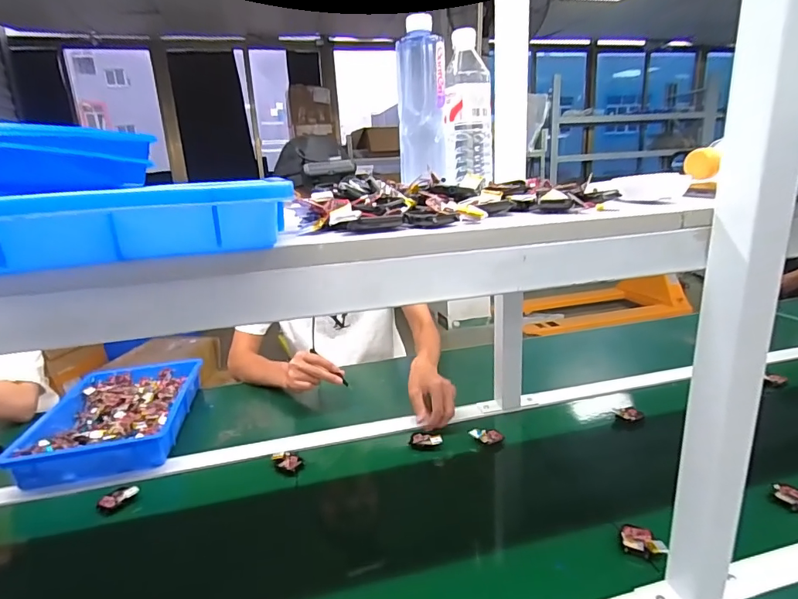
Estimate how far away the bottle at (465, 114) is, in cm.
64.0
